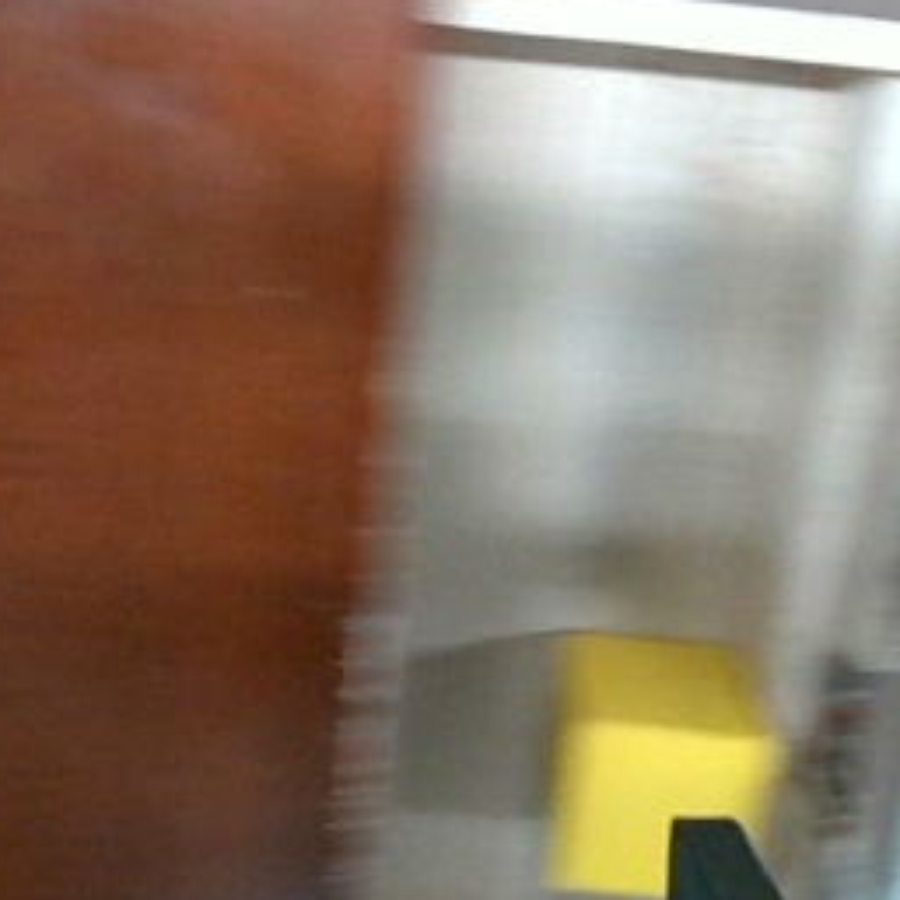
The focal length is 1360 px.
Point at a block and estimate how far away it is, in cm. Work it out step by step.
Pixel: (663, 782)
Endpoints: (651, 897), (673, 642)
Apparent size = sqrt((673 - 651)^2 + (897 - 642)^2) = 256 px
True size ≈ 6.7 cm
Distance = focal length * true size / apparent size = 1360 * 6.7 / 256 = 35.6 cm
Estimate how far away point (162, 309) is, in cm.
26.7
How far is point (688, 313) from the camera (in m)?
0.369
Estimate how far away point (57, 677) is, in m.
0.293
